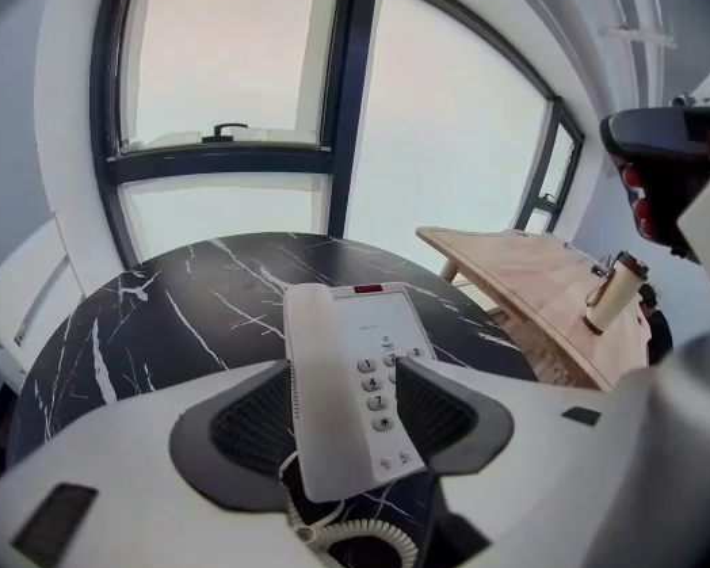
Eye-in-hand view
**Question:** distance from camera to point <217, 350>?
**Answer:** ~0.23 m.

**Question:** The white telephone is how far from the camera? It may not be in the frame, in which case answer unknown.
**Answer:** ~0.19 m.

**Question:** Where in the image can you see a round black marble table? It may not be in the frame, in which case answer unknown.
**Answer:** <171, 301>

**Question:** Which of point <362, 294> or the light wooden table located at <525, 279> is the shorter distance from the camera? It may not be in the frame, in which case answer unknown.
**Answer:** Point <362, 294>.

